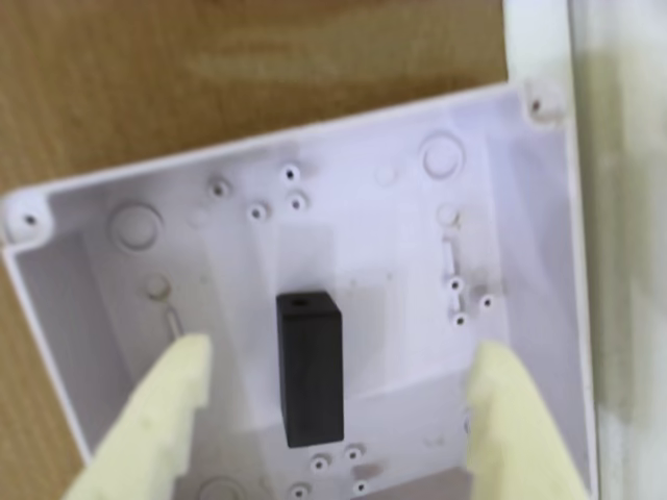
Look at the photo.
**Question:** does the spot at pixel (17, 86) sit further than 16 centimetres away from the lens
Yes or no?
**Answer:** yes

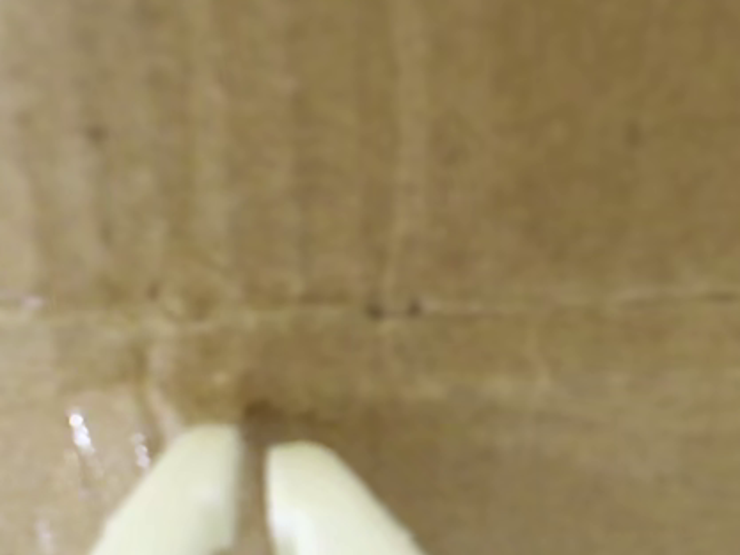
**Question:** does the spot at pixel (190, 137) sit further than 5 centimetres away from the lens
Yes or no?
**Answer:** yes

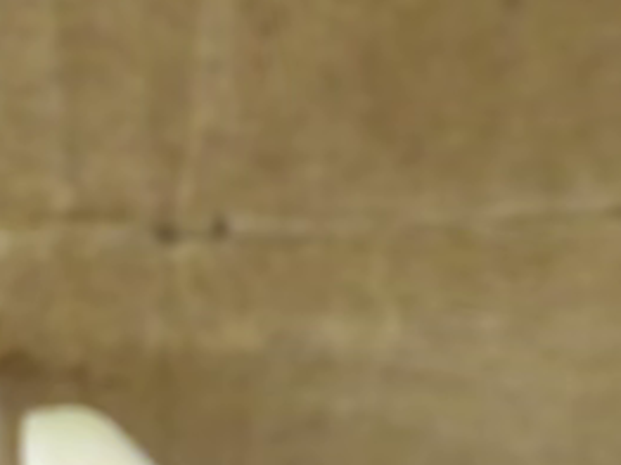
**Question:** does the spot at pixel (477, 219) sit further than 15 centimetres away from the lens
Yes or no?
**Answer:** no

